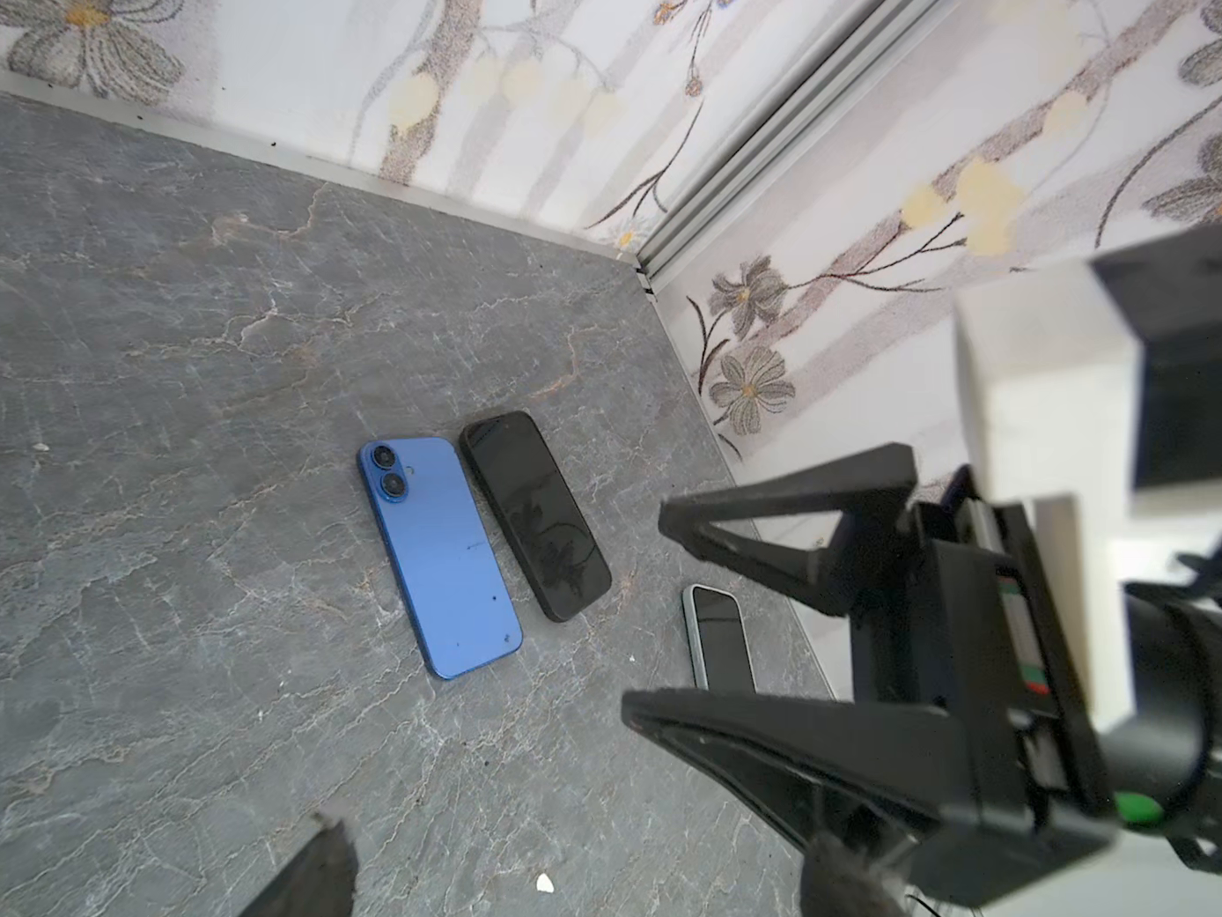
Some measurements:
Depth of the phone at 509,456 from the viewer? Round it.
Roughly 44 centimetres.
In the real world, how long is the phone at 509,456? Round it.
Estimated 15 centimetres.
